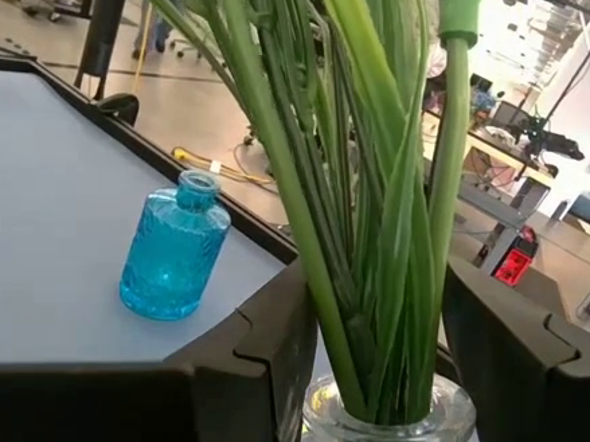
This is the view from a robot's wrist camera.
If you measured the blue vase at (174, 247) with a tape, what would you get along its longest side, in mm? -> 117 mm
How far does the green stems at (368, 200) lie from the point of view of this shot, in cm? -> 9.2 cm
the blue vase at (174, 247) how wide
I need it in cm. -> 6.0 cm
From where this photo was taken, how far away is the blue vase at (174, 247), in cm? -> 30.7 cm
